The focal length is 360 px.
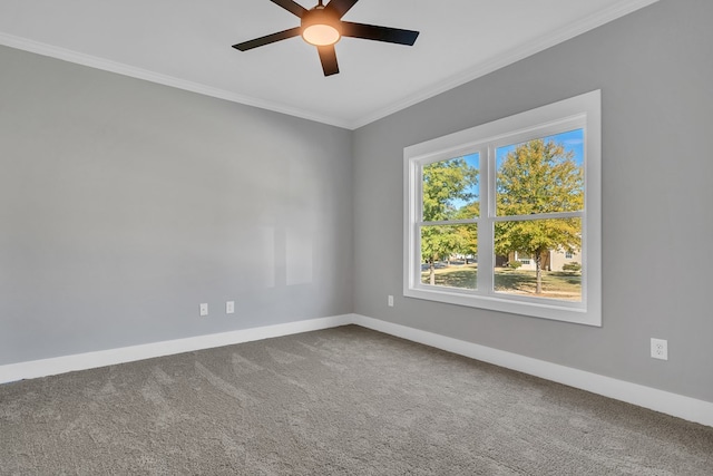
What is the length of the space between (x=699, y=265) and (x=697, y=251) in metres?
0.08

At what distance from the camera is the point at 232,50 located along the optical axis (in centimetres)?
292

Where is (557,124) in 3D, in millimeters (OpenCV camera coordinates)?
(1553, -877, 2803)

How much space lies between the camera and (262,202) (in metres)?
3.99

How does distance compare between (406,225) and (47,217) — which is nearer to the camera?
(47,217)

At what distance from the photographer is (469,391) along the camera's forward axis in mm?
2557

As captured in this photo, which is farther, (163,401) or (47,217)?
(47,217)

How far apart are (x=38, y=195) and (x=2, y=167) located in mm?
278

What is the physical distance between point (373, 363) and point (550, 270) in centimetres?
165

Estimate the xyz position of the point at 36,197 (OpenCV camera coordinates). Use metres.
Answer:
(-2.49, -0.31, 2.82)

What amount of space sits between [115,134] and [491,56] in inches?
129

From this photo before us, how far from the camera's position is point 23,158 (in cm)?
278

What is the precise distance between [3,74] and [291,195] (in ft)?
8.27

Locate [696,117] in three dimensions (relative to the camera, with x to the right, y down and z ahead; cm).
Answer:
(199, -70, 212)

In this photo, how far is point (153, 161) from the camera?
333cm

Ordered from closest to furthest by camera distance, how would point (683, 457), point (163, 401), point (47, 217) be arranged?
1. point (683, 457)
2. point (163, 401)
3. point (47, 217)

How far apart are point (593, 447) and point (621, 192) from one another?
1.58 metres

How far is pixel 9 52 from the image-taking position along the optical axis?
275 cm

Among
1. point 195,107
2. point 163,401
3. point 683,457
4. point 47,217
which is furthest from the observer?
point 195,107

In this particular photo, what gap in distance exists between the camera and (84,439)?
1.92 metres

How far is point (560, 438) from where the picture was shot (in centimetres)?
195

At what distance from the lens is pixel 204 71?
3.29m
